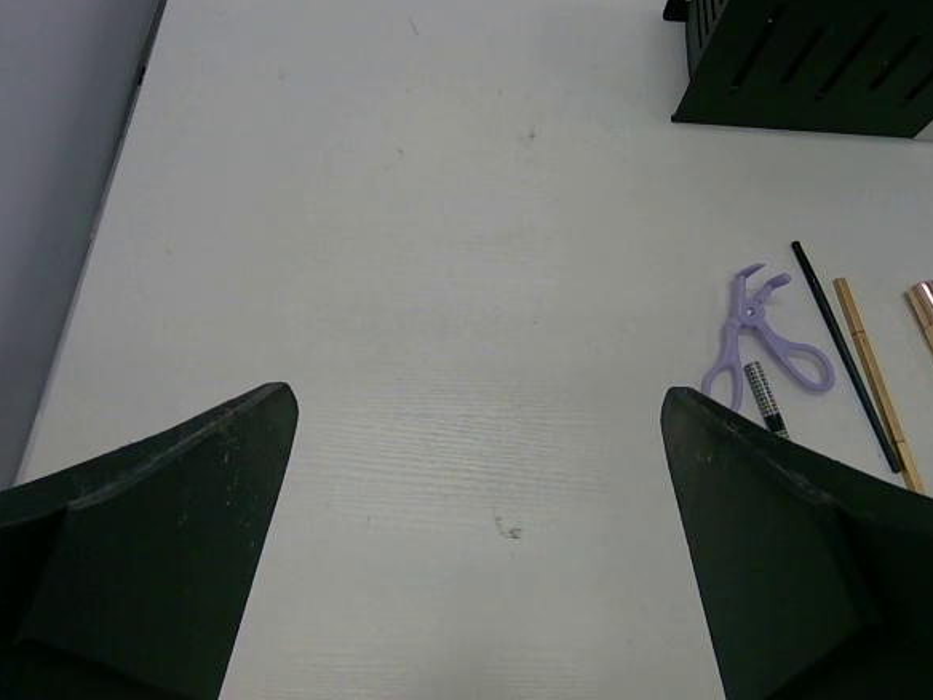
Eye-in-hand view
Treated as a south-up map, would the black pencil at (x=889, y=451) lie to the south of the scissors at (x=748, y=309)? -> no
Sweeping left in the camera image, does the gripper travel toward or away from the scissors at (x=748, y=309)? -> away from
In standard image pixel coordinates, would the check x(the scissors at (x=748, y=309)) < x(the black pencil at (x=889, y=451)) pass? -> yes
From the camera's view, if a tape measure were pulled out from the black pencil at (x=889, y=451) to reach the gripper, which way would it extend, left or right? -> left
